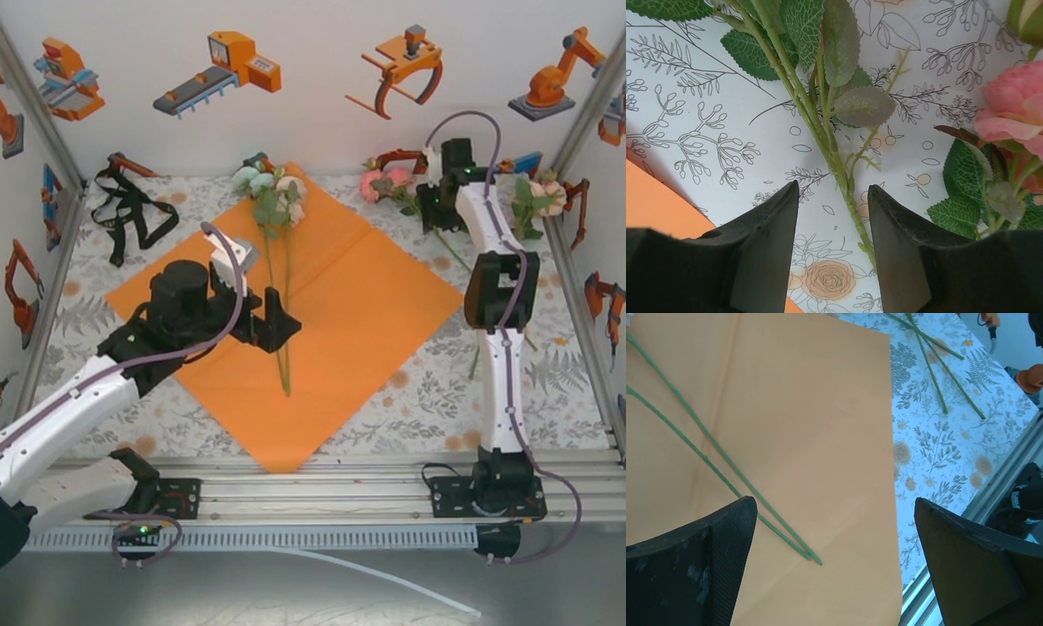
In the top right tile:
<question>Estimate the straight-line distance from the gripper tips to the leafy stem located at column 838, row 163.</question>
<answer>From the fingertips, the distance to the leafy stem located at column 838, row 163 comes to 0.6 inches.</answer>
